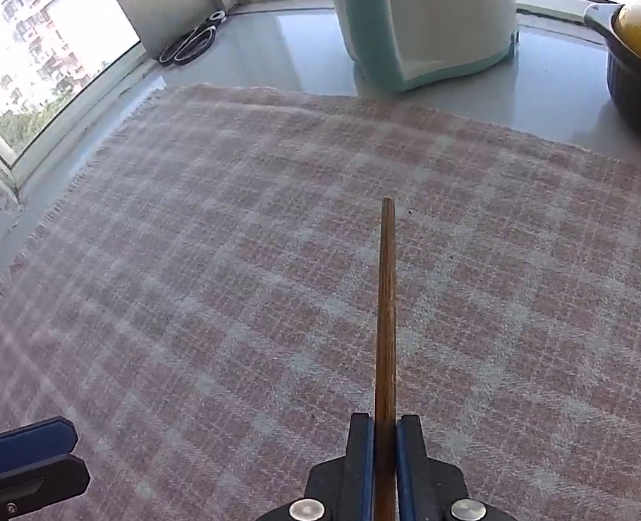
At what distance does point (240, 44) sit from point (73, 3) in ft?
0.916

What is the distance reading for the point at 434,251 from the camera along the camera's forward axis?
0.255 metres

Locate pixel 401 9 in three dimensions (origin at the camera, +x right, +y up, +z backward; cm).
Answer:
(5.3, 18.6, -27.7)

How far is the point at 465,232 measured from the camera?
257 millimetres

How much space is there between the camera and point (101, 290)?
1.081ft

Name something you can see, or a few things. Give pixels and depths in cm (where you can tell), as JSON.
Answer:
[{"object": "brown wooden chopstick", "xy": [386, 316]}, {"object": "pink checked cloth", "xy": [515, 280], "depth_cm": 22.9}]

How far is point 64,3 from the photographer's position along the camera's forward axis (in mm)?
470

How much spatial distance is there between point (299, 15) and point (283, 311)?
0.457 metres

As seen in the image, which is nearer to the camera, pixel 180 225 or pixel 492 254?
pixel 492 254

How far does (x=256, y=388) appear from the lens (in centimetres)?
24.0

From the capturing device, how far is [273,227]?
305 millimetres

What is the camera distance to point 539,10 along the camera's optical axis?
38.6 centimetres

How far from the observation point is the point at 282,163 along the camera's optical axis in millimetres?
342

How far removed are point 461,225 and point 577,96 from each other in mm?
184

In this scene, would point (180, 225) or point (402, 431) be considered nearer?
point (402, 431)

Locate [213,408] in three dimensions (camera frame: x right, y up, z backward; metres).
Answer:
(-0.065, -0.085, -0.241)

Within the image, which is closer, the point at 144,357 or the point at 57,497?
the point at 57,497

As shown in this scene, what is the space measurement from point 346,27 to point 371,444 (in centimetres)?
36.5
